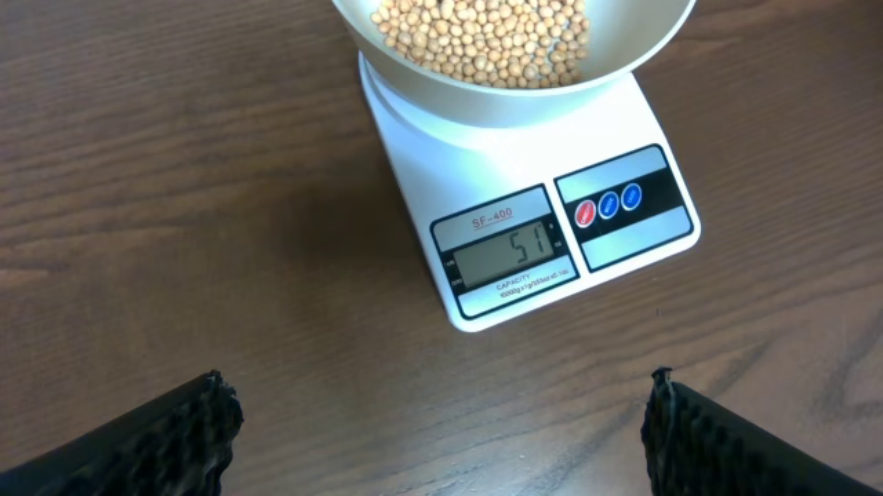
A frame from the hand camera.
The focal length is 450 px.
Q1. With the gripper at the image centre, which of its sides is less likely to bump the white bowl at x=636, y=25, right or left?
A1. Left

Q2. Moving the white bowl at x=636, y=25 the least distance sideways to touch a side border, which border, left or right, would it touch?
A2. Right

